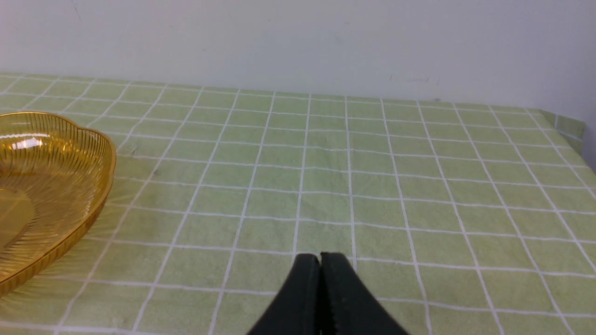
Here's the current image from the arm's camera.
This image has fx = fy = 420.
### The point at (348, 191) is how far from the camera?
421 mm

### Can you tell how far the plate near (70, 186) is from the camera?
387 mm

### From the camera's viewpoint, is the point at (468, 173) closer in than the point at (281, 87)?
yes

### please estimate depth for the point at (116, 310)
289 mm

### Measure the point at (348, 191) to the plate near (70, 186), straight line.
259 mm

### Distance of the point at (198, 106) from the lens?
550 mm

### Estimate the camera's range to the point at (130, 31).
557 mm

### Length of the straight line joining the point at (468, 173) and the point at (198, 106)?
341 mm

